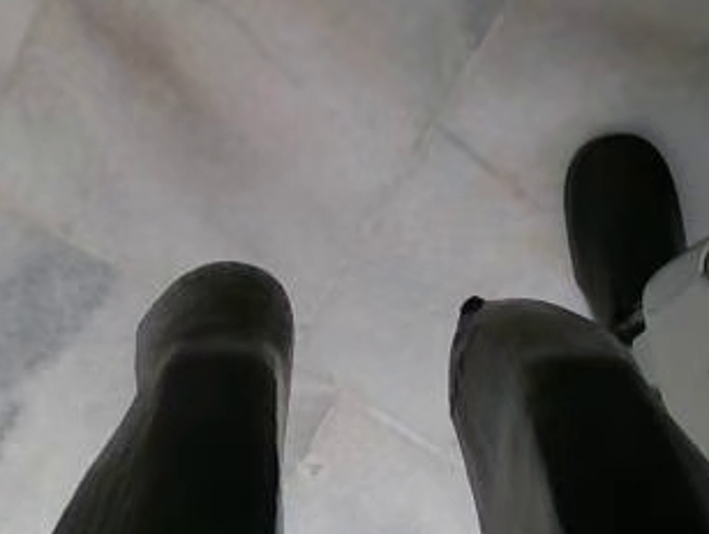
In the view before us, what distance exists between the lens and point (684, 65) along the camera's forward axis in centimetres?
61.9

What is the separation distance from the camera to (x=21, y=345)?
2.318ft

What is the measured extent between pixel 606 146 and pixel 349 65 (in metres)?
0.178

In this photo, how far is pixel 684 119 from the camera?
62.5cm

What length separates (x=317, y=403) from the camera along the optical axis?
0.686 m

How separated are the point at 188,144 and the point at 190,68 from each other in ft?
0.176

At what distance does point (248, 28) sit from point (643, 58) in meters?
0.264

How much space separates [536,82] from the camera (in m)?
0.630

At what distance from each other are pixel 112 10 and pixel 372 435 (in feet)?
1.168

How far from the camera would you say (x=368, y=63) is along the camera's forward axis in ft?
2.094

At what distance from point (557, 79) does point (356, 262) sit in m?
0.183

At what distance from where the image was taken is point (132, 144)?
2.183 ft

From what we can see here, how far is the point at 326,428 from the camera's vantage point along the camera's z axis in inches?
27.11

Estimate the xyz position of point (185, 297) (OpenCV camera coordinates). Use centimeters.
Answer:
(-1.8, 0.3, 9.9)

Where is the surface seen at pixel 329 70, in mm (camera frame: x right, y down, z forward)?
(-18, -135, 642)

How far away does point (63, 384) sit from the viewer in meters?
0.715

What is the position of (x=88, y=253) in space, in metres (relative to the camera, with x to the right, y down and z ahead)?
(-0.198, -0.010, 0.689)

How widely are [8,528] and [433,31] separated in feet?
1.647
